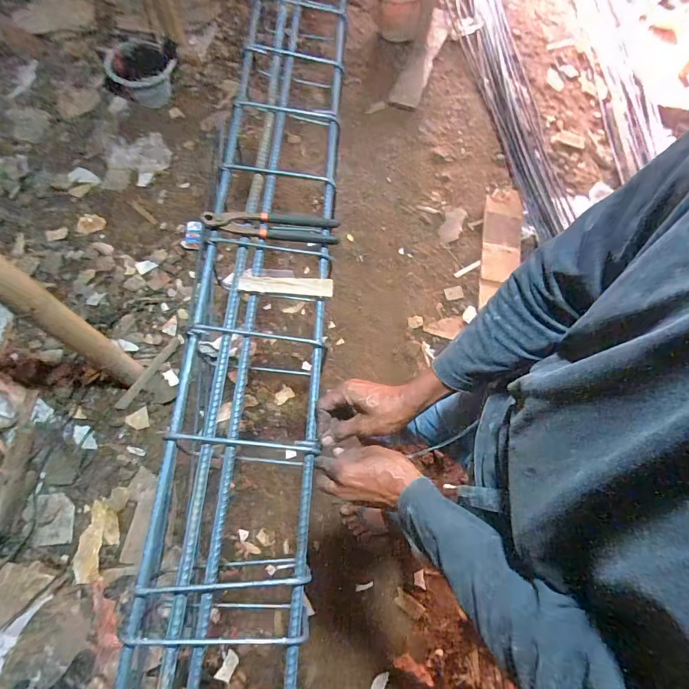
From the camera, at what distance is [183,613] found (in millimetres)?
1096

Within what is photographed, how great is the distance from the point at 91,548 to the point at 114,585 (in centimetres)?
13.5

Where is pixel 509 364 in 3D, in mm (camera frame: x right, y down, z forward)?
(187, 23, 433)

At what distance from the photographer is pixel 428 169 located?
5.095 ft

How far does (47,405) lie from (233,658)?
0.963 metres

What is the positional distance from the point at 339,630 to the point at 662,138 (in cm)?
238.5

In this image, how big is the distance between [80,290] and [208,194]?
1.994 ft

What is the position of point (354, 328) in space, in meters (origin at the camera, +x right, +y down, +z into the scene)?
(0.036, -0.059, 1.390)

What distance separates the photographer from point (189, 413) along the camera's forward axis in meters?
1.268

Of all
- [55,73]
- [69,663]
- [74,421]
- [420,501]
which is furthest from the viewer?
[55,73]

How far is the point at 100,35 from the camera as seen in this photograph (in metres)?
1.802

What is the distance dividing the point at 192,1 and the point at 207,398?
181.4cm

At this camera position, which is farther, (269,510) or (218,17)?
(218,17)

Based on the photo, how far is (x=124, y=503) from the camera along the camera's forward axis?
1179 millimetres

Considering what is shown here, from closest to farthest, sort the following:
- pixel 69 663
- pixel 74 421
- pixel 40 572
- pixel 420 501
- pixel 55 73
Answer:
pixel 420 501, pixel 69 663, pixel 40 572, pixel 74 421, pixel 55 73

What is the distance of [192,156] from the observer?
159.7 centimetres

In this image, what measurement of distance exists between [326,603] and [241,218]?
1095mm

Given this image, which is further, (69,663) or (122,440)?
(122,440)

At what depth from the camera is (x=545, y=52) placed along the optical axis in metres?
1.888

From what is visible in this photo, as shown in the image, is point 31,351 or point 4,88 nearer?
point 31,351

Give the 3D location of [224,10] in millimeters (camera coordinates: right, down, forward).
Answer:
(-568, -1578, 1803)

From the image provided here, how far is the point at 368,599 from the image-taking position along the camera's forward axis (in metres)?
1.134

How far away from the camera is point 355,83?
1.603 m
